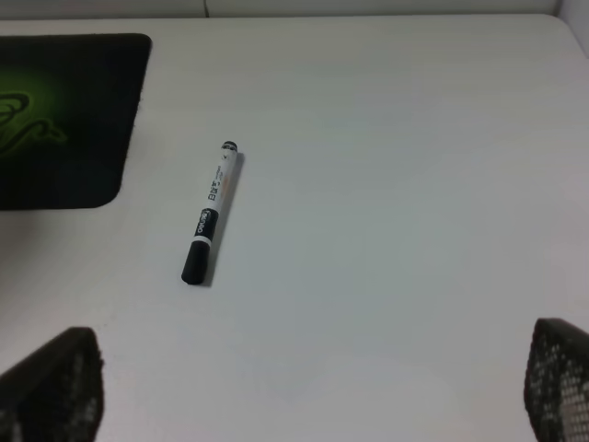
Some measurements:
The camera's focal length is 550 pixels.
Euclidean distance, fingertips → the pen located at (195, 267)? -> The fingertips are 30.3cm from the pen.
